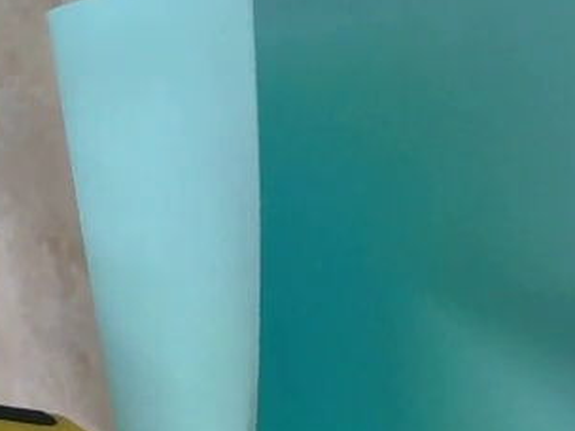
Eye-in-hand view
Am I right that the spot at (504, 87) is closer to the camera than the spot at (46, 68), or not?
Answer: yes
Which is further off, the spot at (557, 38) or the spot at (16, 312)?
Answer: the spot at (16, 312)
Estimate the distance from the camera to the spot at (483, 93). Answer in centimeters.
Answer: 10.6 cm
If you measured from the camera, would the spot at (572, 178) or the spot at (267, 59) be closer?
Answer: the spot at (572, 178)
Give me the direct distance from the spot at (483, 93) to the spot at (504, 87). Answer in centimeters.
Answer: 0.3 cm
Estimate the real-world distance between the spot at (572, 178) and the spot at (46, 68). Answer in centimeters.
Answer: 16.0 cm
